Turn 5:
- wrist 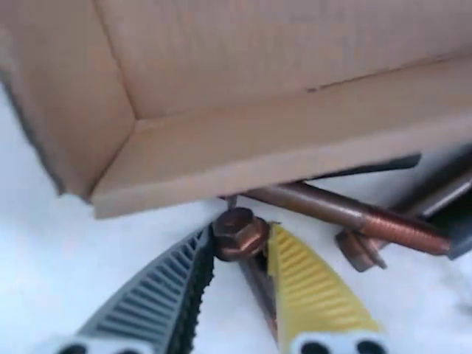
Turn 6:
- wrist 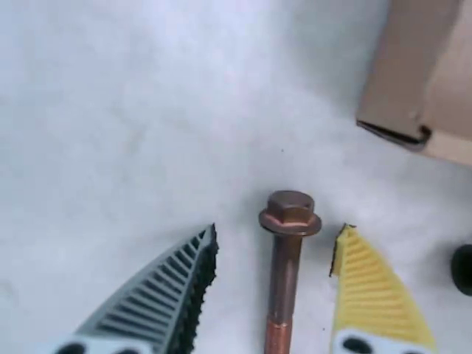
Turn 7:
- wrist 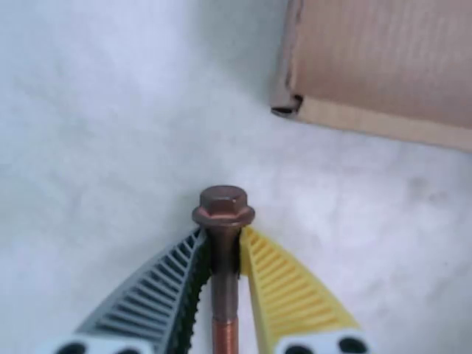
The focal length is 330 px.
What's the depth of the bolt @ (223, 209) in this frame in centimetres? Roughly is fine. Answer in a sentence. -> Its depth is about 11 cm.
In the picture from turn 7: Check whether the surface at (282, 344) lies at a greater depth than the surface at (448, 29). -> no
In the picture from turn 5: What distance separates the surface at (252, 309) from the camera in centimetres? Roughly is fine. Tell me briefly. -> 15 cm from the camera.
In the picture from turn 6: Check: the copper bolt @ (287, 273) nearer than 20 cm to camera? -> yes
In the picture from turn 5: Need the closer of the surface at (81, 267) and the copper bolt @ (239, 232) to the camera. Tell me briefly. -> Going with the copper bolt @ (239, 232).
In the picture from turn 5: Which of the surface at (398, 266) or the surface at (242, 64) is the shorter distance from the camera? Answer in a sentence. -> The closer one is the surface at (242, 64).
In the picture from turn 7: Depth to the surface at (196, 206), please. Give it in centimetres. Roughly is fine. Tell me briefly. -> About 13 cm.
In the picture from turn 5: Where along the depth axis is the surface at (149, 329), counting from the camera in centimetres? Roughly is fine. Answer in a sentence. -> It's about 8 cm away.
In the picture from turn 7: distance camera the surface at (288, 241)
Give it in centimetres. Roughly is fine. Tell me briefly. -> 13 cm from the camera.
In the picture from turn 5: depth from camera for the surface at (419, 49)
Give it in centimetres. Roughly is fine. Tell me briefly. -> 10 cm.
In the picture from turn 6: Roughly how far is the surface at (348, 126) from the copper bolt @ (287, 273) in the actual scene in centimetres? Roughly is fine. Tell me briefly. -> Around 6 cm, point to point.
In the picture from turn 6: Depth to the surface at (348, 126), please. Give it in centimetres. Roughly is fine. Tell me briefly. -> About 12 cm.
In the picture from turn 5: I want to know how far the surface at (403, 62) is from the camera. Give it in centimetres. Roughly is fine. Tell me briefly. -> Roughly 11 cm from the viewpoint.
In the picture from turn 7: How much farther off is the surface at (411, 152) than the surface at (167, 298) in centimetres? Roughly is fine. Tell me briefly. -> About 4 cm.
